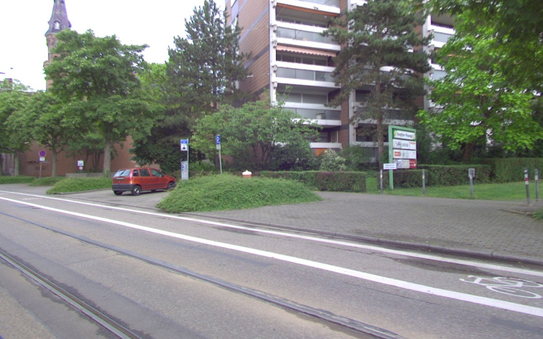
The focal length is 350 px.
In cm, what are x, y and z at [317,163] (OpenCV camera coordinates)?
(294, -36, 2280)

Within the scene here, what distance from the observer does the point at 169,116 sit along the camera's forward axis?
1161 inches

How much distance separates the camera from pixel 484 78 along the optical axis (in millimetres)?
15962

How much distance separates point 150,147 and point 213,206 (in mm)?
16840

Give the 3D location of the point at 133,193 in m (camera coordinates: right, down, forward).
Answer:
(-7.14, 1.20, 18.34)

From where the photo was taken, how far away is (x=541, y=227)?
758 centimetres

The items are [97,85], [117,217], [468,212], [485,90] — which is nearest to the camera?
[468,212]

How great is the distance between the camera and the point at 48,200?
57.4ft

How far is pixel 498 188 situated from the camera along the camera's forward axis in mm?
16103

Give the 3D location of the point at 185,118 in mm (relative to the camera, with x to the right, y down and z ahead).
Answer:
(-6033, -3531, 24886)

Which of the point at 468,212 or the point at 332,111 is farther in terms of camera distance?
the point at 332,111

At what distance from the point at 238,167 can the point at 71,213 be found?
16250mm

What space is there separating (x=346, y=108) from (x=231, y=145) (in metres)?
9.70

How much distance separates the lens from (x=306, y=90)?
2685 cm

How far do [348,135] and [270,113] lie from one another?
25.2 feet

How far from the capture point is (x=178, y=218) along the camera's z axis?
35.0 ft

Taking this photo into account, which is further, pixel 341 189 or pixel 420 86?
pixel 420 86

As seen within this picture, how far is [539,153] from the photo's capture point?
2069 centimetres

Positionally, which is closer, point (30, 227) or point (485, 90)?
point (30, 227)

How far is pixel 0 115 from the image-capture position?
37.5 m

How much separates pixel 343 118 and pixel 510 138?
11149mm

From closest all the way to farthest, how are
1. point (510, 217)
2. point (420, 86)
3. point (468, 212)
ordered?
point (510, 217) → point (468, 212) → point (420, 86)

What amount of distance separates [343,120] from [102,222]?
1964 cm
